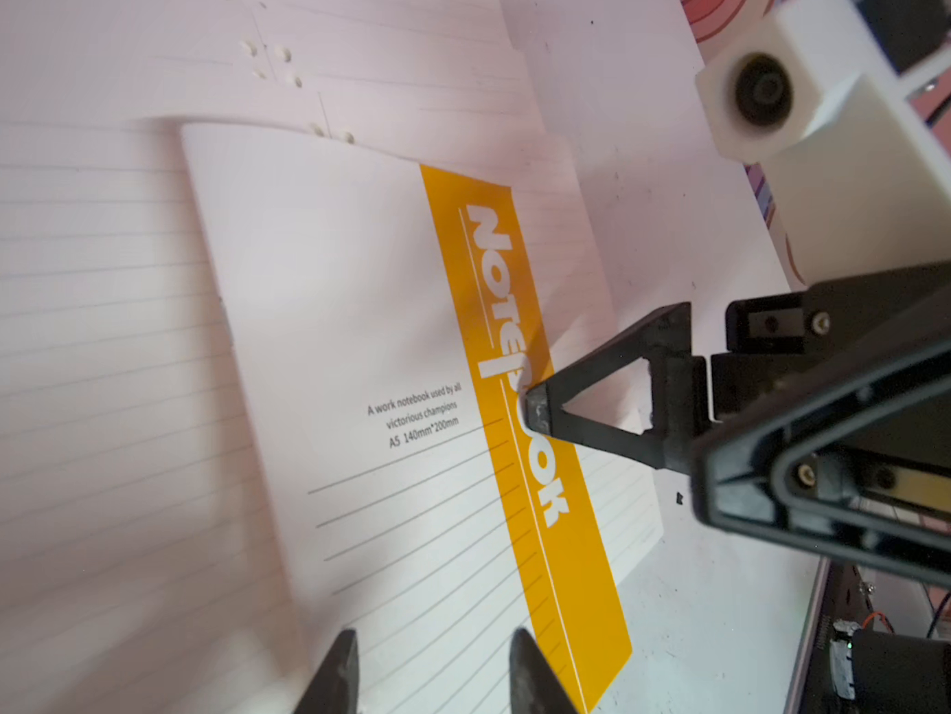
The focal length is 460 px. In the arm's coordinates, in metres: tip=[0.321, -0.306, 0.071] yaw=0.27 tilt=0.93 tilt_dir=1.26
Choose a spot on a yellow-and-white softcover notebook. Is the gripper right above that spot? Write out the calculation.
Yellow-and-white softcover notebook: at (439, 534)
Where the gripper would land: (332, 621)
Gap right in the picture ~ 0.037 m
Gap up in the picture ~ 0.022 m
Picture right, in the arm's axes = (cos(yaw), sin(yaw)) = (cos(0.27), sin(0.27)) = (0.964, 0.267)
Picture up, in the arm's axes = (-sin(yaw), cos(yaw)) = (-0.267, 0.964)
Move = gap right * picture right + gap up * picture up = 0.037 * (0.964, 0.267) + 0.022 * (-0.267, 0.964) = (0.030, 0.031) m
Target = tip + move = (0.321, -0.306) + (0.030, 0.031) = (0.351, -0.275) m
Distance to move = sqrt(0.030**2 + 0.031**2) = 0.043 m
Lined up (within 0.02 m)? 0.043 >= 0.02, so no
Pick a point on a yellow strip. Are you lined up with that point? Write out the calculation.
Yellow strip: at (562, 563)
Where the gripper would land: (332, 621)
Gap right in the picture ~ 0.107 m
Gap up in the picture ~ 0.011 m
Picture right, in the arm's axes = (cos(yaw), sin(yaw)) = (cos(0.27), sin(0.27)) = (0.964, 0.267)
Picture up, in the arm's axes = (-sin(yaw), cos(yaw)) = (-0.267, 0.964)
Move = gap right * picture right + gap up * picture up = 0.107 * (0.964, 0.267) + 0.011 * (-0.267, 0.964) = (0.100, 0.039) m
Target = tip + move = (0.321, -0.306) + (0.100, 0.039) = (0.421, -0.267) m
Distance to move = sqrt(0.100**2 + 0.039**2) = 0.107 m
Lined up (within 0.02 m)? 0.107 >= 0.02, so no
